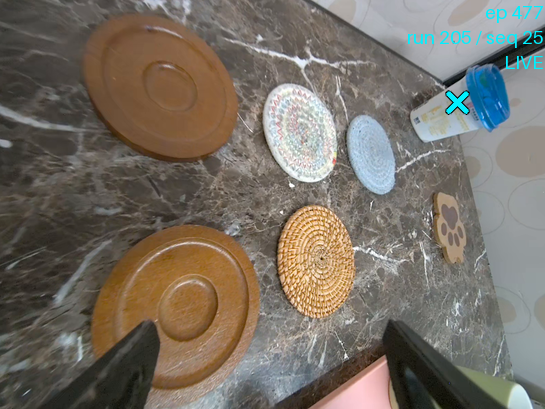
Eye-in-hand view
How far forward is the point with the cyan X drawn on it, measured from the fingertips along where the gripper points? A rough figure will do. 32 cm
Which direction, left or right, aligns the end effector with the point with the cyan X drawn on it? right
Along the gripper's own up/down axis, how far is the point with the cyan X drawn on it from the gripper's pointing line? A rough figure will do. 6 cm up
